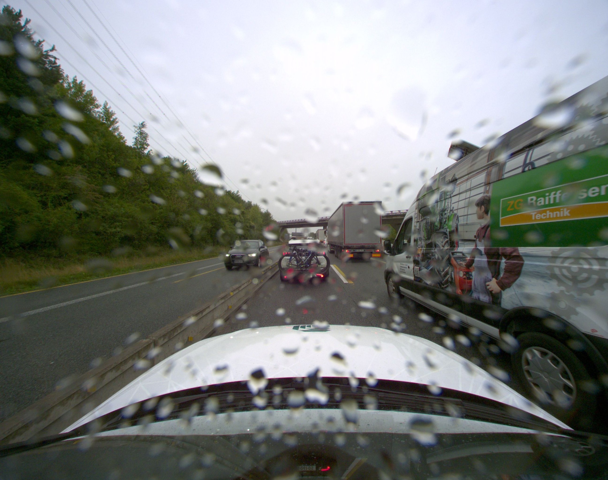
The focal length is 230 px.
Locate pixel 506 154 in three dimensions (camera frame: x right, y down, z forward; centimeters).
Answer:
(208, -87, 239)

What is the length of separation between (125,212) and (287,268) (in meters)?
14.8

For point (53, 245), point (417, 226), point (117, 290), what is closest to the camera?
point (417, 226)

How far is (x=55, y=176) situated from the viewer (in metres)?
13.0

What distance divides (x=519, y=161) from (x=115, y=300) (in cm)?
842

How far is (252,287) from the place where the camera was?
21.1 feet

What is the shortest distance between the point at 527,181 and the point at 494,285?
109 centimetres

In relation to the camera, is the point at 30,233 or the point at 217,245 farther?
the point at 217,245

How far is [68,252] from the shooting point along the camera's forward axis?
1205 centimetres

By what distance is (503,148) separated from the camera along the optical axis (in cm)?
244

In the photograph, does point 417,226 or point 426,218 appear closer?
point 426,218

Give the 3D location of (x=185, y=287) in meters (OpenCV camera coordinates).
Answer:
(-4.04, 1.59, 7.50)

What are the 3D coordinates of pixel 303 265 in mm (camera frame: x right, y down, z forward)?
(-137, 859, 7266)

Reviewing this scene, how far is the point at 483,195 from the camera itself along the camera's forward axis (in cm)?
267

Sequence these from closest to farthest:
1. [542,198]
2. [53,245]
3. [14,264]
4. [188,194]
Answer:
[542,198]
[14,264]
[53,245]
[188,194]

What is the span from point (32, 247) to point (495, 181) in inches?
682

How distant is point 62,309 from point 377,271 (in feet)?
33.9

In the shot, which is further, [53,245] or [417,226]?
[53,245]

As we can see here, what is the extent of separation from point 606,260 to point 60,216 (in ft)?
55.4

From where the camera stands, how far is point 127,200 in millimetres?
20419

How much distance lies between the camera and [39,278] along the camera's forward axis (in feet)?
27.5

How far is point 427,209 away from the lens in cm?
396

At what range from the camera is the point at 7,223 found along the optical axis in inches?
376
